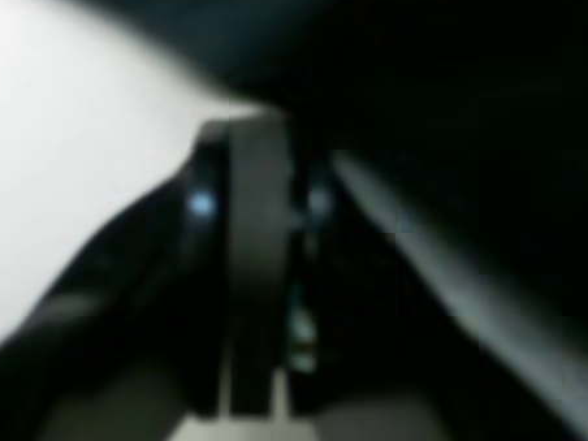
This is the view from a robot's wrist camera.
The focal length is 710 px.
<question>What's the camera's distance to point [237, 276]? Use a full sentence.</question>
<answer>Point [237, 276] is at a depth of 3.6 in.</answer>
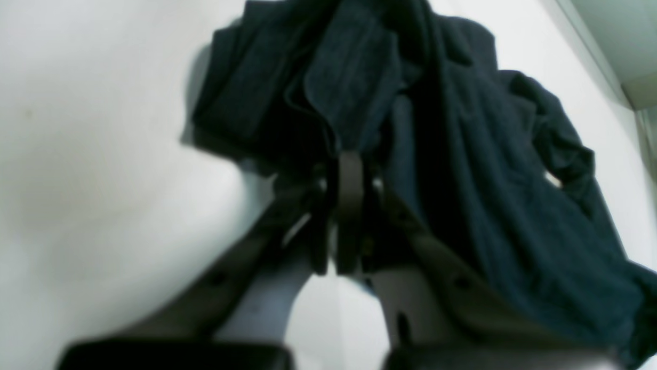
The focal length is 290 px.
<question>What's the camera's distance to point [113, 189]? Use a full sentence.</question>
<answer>Point [113, 189] is at a depth of 4.4 in.</answer>
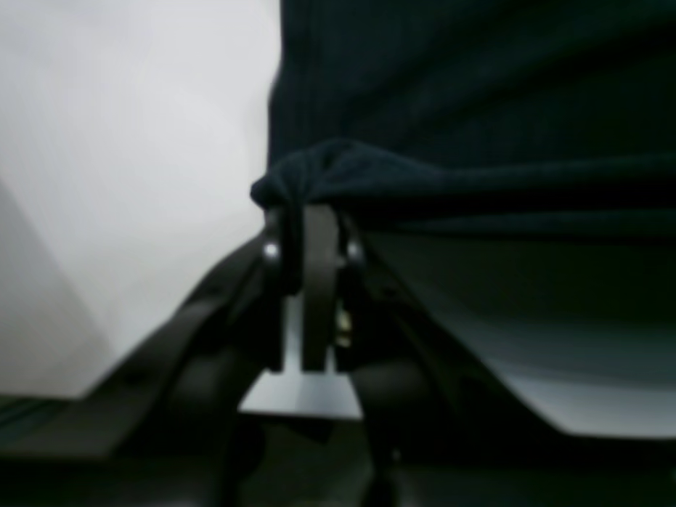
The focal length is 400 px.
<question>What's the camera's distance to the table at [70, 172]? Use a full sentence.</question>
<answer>The table at [70, 172] is at a depth of 8.2 in.</answer>
